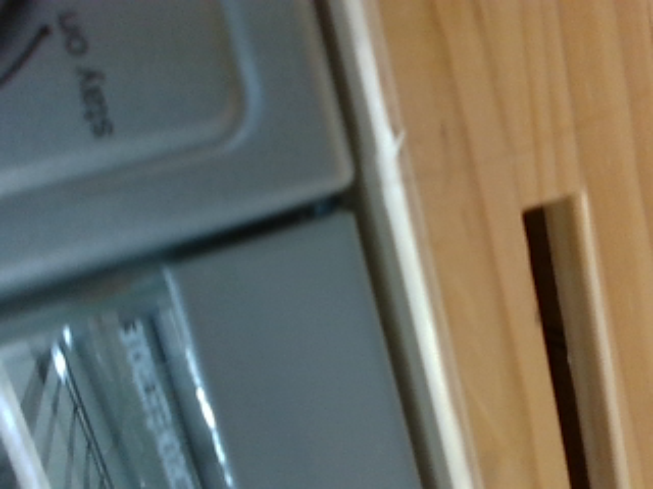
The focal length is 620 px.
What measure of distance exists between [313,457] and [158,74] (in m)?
0.048

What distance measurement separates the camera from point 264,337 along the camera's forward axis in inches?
2.87

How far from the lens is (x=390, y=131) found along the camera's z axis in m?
0.074

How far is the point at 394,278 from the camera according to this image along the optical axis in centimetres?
7.9

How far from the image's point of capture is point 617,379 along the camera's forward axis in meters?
0.091

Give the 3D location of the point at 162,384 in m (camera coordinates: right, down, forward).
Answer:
(-0.020, 0.016, 0.073)

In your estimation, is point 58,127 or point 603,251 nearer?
point 58,127

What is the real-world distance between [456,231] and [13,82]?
5.1 cm

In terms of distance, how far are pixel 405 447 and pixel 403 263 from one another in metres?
0.024

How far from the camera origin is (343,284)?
0.248 ft

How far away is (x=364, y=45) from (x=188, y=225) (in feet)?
0.094

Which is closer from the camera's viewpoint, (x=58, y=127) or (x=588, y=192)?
(x=58, y=127)

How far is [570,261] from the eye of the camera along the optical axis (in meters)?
0.089

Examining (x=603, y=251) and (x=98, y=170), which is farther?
(x=603, y=251)

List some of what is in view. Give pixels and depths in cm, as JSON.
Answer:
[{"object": "light wooden tabletop", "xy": [490, 184], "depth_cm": 7.9}]

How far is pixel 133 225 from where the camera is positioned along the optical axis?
0.219 feet

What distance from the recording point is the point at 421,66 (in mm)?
74

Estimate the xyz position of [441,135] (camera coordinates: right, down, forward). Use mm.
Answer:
(13, -13, 76)
